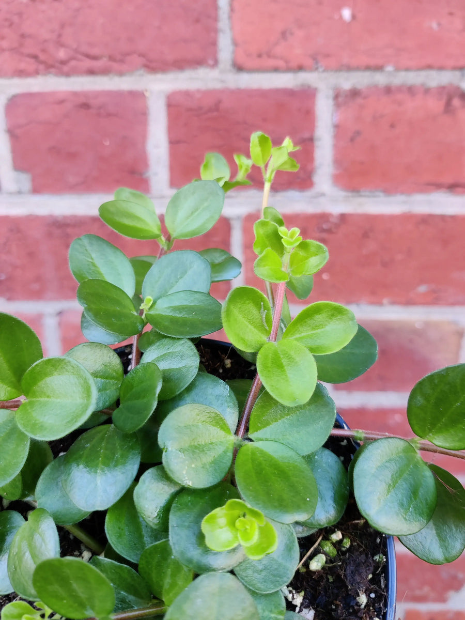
depth from camera for the red brick at (x=237, y=127)
=> around 44.5 cm
How far away does the surface at (x=191, y=168) sit from the point where this was shot?
=> around 45.4 cm
how much further is the surface at (x=124, y=75) than the surface at (x=259, y=302) from the cam
=> around 17.8 cm
What is the depth value of the green leaf at (x=394, y=486)?
=> around 25.0 cm
Is the camera more than 20 cm away from the surface at (x=192, y=430)? (Y/N)
=> Y
